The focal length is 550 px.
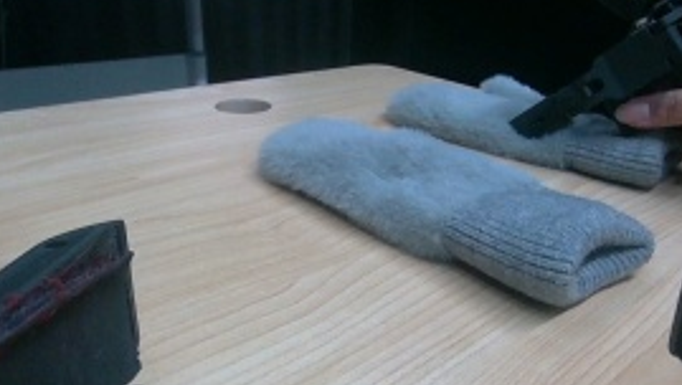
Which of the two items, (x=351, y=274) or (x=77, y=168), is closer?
(x=351, y=274)

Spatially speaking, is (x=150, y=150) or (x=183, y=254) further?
(x=150, y=150)

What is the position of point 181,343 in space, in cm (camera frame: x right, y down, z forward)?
(-5.8, 5.5, 19.8)

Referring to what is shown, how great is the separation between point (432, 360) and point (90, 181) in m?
0.24

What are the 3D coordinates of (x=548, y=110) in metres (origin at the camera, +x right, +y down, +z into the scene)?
(0.142, -0.056, 0.376)

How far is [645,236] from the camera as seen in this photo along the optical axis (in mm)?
243

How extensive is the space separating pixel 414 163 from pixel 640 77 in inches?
6.08

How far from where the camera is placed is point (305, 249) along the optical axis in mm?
267

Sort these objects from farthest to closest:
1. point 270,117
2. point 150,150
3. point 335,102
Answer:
point 335,102 → point 270,117 → point 150,150

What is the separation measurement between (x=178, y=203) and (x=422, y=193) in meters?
0.14

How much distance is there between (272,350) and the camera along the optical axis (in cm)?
19.6

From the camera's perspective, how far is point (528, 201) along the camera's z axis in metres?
0.25

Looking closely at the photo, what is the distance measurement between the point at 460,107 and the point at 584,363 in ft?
0.86

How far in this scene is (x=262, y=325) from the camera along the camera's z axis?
0.688ft

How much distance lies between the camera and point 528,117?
38.8 cm

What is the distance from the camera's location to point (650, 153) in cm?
34.4

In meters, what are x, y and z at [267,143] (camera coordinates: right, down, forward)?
(-0.044, -0.030, 0.337)

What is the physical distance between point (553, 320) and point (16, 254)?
238mm

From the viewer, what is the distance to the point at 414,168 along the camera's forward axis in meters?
0.30

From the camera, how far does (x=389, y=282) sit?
24.3 cm

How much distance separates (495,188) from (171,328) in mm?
171

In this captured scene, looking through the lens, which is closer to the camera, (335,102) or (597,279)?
(597,279)

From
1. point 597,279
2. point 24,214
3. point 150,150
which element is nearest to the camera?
point 597,279
